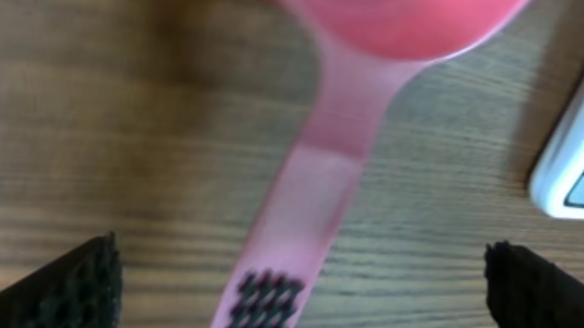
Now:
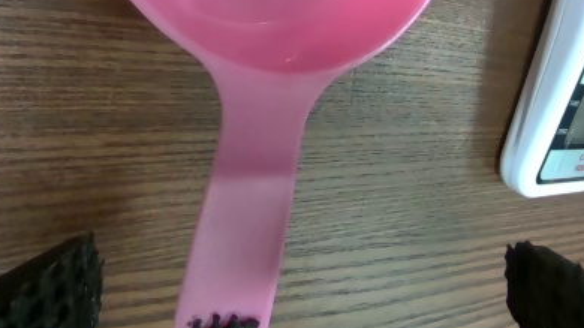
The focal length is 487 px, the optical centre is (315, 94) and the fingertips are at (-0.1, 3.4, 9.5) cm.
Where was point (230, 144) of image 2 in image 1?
[322, 114]
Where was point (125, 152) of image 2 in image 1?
[200, 107]
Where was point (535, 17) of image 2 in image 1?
out of view
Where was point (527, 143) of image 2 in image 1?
[563, 164]
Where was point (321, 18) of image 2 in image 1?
[410, 9]
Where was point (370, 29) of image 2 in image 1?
[457, 28]
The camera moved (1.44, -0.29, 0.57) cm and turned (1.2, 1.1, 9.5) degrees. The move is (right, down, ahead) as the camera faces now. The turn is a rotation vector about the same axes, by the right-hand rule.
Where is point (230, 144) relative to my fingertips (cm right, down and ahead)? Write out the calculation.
Same point in image 1: (322, 114)
Lens distortion: small
With the camera's turn undone = (322, 114) rotated by (-1.2, -1.1, -9.5) degrees = (317, 124)
Parallax in x = 317 - 230 = 87 px
Pixels from centre = 317 - 315 = 2 px
Depth = (focal length * move right - pixels from centre * move ahead) / parallax = (487 * 1.44 - 2 * 0.57) / 87 = (701.28 - 1.14) / 87 = 700.14 / 87 = 8.0 cm
Right of the camera = (x - centre x) * depth / focal length = (230 - 315) * 8.0 / 487 = -1.4 cm
Down from the camera = (y - centre y) * depth / focal length = (144 - 94) * 8.0 / 487 = 0.8 cm
From the fingertips = (right, down, depth) - fingertips = (-1.4, 0.8, 8.0) - (-0.1, 3.4, 9.5) = (-1.3, -2.6, -1.5) cm
Is that point where the fingertips would close? no
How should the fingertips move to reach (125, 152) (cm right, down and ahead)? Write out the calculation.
Same point in image 1: (200, 107)
Lens distortion: small
With the camera's turn undone = (200, 107) rotated by (-1.2, -1.1, -9.5) degrees = (195, 137)
Parallax in x = 195 - 125 = 70 px
Pixels from centre = 195 - 315 = -120 px
Depth = (focal length * move right - pixels from centre * move ahead) / parallax = (487 * 1.44 - (-120) * 0.57) / 70 = (701.28 - (-68.4)) / 70 = 769.68 / 70 = 11.0 cm
Right of the camera = (x - centre x) * depth / focal length = (125 - 315) * 11.0 / 487 = -4.3 cm
Down from the camera = (y - centre y) * depth / focal length = (152 - 94) * 11.0 / 487 = 1.3 cm
From the fingertips = (right, down, depth) - fingertips = (-4.3, 1.3, 11.0) - (-0.1, 3.4, 9.5) = (-4.2, -2.1, 1.5) cm
Is that point where the fingertips would close? no
